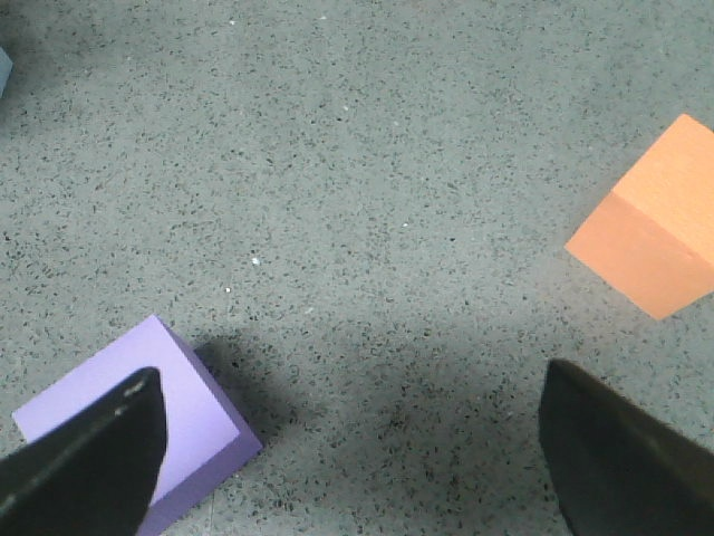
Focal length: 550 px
1. How far into the scene is the spot at (179,376), counting from the camera?
(1) 20.9 centimeters
(2) 43.8 centimeters
(3) 10.0 centimeters
(1)
2. How much distance separates the camera from the spot at (143,379)?
(1) 14.4 centimeters
(2) 9.8 centimeters
(2)
3. What's the depth to the spot at (299,64)?
(1) 23.1 centimeters
(2) 51.8 centimeters
(3) 34.6 centimeters
(3)
4. For the spot at (696,507) and the spot at (360,228), which is farther from the camera?
(1) the spot at (360,228)
(2) the spot at (696,507)
(1)
5. Let me check the distance from the spot at (143,379) to the spot at (655,389).
(1) 25.6 centimeters
(2) 9.1 centimeters
(3) 15.3 centimeters
(1)
